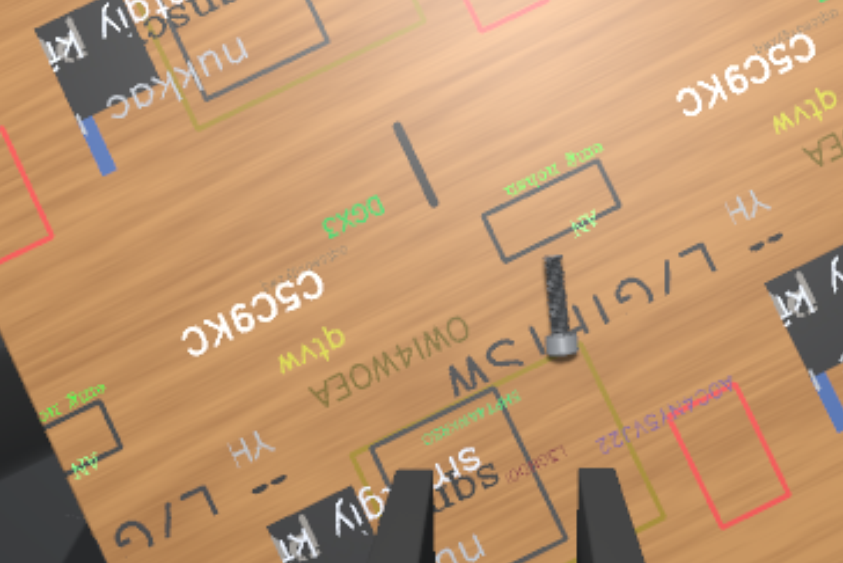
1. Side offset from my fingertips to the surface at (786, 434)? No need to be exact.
My estimate is 5 inches to the right.
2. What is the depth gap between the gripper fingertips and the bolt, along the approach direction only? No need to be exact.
Estimated 12 inches.
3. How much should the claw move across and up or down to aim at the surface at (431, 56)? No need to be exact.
The move is 1 inch to the left and 2 inches up.
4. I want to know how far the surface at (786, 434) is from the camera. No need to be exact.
Around 17 inches.
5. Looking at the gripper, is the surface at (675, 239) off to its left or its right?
From what I can see, right.
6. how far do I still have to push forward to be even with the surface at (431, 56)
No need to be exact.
Around 13 inches forward.
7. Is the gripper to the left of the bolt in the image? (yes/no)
Yes
